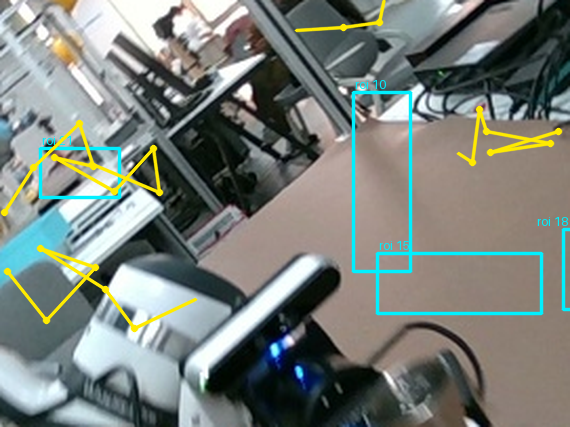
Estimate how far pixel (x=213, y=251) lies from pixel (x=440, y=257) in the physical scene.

70.8 cm

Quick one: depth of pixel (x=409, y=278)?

89.0 cm

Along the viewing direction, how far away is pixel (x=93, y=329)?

54.0 cm

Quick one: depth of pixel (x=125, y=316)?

53.1 cm

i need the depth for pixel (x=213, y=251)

152.5 cm

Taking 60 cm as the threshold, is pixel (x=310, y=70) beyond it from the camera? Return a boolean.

True

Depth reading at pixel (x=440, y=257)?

88.5 cm

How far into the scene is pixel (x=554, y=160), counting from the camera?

89.8 cm

